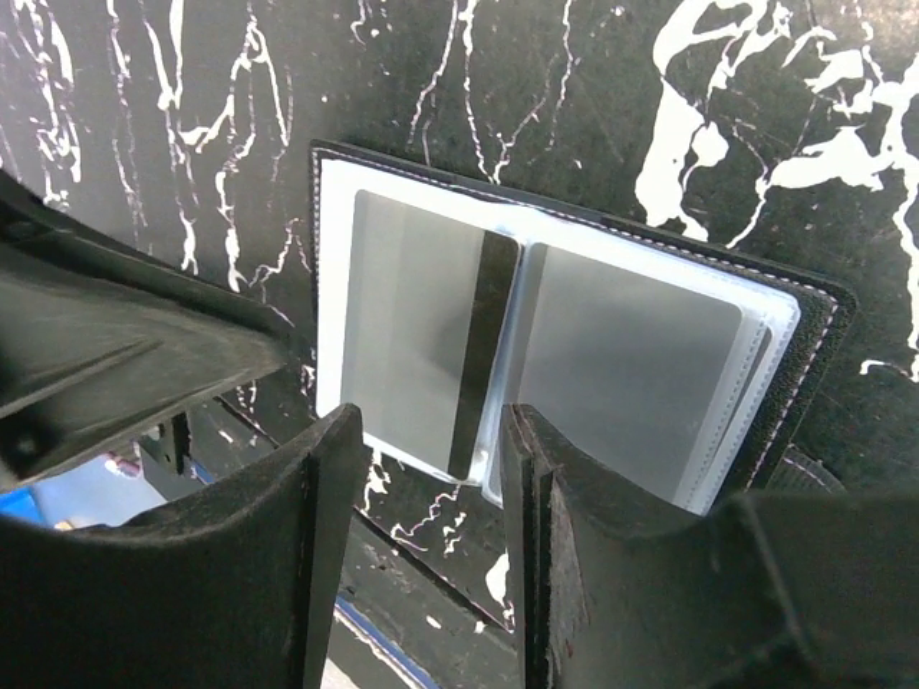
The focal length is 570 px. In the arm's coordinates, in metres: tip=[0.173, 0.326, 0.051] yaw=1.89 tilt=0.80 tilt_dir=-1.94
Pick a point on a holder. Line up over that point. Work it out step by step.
Holder: at (819, 327)
Going straight down, the gripper lands at: (482, 381)
Error right in the image ≈ 0.079 m
Error up in the image ≈ 0.034 m
Image right, in the arm's axes = (cos(yaw), sin(yaw)) = (cos(1.89), sin(1.89)) = (-0.314, 0.949)
Image up, in the arm's axes = (-sin(yaw), cos(yaw)) = (-0.949, -0.314)
Move = error right × image right + error up × image up = 0.079 × (-0.314, 0.949) + 0.034 × (-0.949, -0.314) = (-0.057, 0.064) m
Target = tip + move = (0.173, 0.326) + (-0.057, 0.064) = (0.116, 0.390) m
Length of the move = √((-0.057)² + 0.064²) = 0.086 m
Lined up before moving (within 0.02 m)? 0.086 ≥ 0.02, so no
